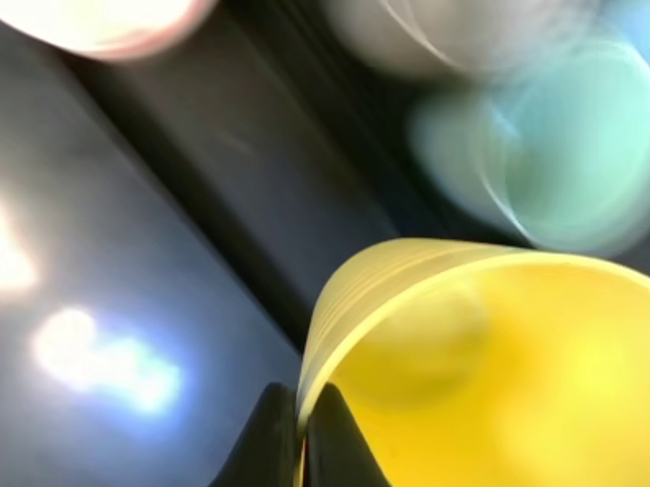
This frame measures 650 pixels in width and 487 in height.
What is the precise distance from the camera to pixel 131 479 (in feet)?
0.839

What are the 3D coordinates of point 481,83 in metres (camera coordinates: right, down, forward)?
(0.077, -0.079, 0.273)

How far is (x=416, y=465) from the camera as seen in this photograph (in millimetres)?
149

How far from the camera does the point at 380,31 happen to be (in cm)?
25.8

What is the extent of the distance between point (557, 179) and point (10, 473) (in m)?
0.276

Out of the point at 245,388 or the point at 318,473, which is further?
the point at 245,388

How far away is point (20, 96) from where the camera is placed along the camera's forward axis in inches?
8.70

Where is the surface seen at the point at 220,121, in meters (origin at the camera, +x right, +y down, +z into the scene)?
(-0.050, -0.058, 0.247)

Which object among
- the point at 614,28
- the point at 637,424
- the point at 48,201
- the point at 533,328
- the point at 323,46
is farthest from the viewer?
the point at 614,28

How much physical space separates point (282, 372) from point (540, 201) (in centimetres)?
14.6

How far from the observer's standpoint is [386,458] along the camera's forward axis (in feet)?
0.491

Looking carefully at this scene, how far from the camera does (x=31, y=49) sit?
0.722 ft

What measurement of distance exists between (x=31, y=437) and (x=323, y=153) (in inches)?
7.78

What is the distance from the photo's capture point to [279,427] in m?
0.080

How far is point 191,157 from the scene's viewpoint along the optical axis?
0.807 ft

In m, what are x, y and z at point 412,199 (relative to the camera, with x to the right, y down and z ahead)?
(0.044, -0.022, 0.274)

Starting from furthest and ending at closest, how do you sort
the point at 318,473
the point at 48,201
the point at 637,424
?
the point at 48,201
the point at 637,424
the point at 318,473

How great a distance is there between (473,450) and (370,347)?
40 millimetres

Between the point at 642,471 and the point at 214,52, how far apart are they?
22.0cm

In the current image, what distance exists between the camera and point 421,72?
266 millimetres

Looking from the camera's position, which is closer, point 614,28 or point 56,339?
point 56,339

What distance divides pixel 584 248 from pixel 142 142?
244mm

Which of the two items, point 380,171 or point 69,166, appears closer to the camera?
point 69,166
